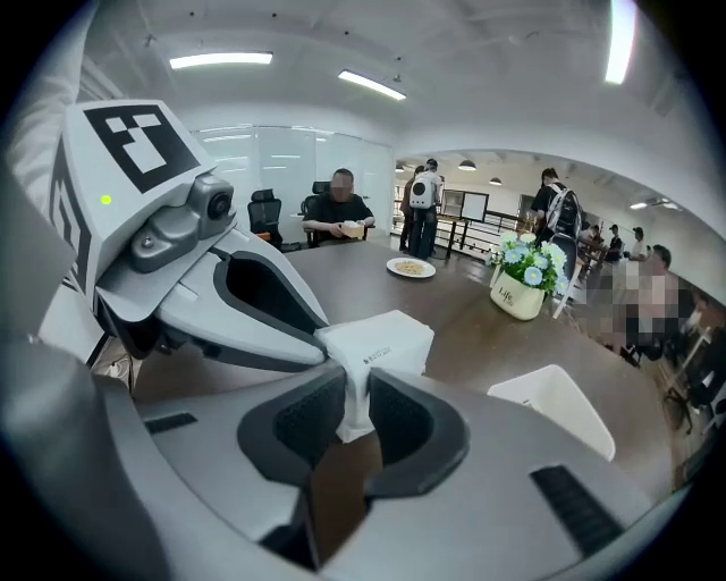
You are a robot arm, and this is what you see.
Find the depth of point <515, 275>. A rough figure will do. around 30 cm
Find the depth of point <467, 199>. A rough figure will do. around 230 cm
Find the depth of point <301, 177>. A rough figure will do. around 286 cm
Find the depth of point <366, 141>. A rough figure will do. around 325 cm
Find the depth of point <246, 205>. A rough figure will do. around 253 cm
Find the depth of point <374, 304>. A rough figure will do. around 37 cm
